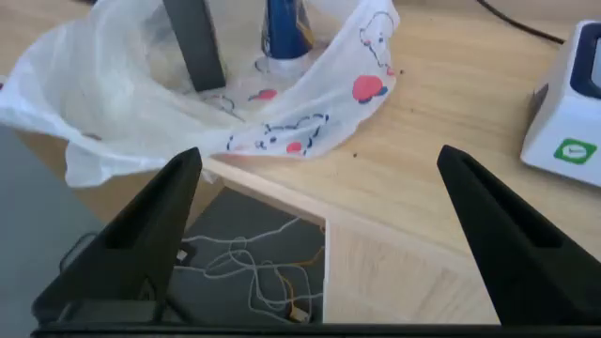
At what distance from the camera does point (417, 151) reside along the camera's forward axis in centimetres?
24.9

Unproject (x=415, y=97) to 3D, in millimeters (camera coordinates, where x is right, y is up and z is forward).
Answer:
(113, 70, 292)

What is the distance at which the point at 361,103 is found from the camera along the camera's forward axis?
250 mm

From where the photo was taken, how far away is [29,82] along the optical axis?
0.686ft

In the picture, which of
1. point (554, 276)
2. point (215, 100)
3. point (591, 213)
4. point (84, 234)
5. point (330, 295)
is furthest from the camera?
point (84, 234)

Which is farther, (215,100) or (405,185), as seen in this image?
(215,100)

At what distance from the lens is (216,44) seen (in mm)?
300

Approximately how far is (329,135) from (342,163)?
2.5 centimetres

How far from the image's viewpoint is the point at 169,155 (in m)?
0.22

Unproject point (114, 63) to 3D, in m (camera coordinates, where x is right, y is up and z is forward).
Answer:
(-0.171, 0.100, 0.285)

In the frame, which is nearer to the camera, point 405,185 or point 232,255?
point 405,185

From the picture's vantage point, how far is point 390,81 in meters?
0.26

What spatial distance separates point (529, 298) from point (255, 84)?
292 millimetres

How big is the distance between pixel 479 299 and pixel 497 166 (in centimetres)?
10.1

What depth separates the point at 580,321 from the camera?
0.06 meters

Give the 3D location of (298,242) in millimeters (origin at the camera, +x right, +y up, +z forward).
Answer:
(4, -287, 1208)

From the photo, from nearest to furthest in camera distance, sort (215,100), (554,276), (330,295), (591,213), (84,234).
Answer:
(554,276), (591,213), (215,100), (330,295), (84,234)

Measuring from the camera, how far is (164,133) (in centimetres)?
24.3

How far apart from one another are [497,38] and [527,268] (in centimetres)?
37.1

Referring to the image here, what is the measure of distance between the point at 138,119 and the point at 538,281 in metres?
0.27

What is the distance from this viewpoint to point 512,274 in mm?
79

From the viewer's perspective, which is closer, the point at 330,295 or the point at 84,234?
the point at 330,295
